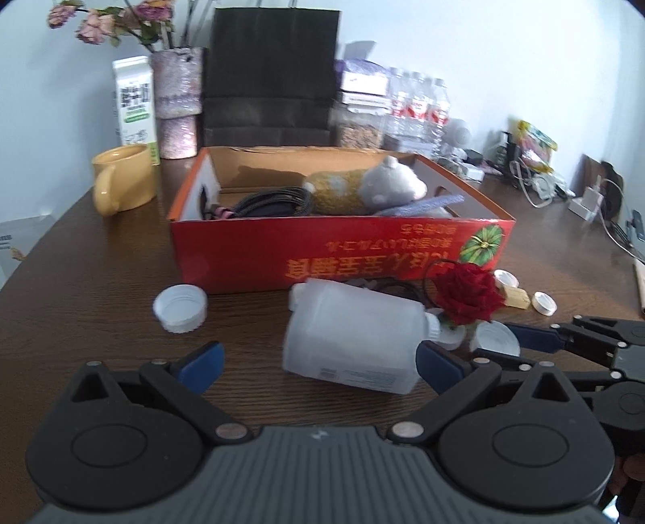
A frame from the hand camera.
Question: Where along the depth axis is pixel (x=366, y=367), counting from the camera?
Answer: About 162 millimetres.

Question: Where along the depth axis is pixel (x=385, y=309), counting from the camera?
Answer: About 185 millimetres.

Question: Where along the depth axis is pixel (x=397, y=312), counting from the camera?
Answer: About 184 millimetres.

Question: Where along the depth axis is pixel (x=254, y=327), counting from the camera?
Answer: About 219 millimetres.

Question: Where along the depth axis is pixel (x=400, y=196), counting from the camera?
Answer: About 283 millimetres.

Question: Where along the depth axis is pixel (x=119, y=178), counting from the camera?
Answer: About 323 millimetres.

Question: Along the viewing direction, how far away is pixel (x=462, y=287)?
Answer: About 211 millimetres.

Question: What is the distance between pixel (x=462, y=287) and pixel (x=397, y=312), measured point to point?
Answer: About 67 millimetres.

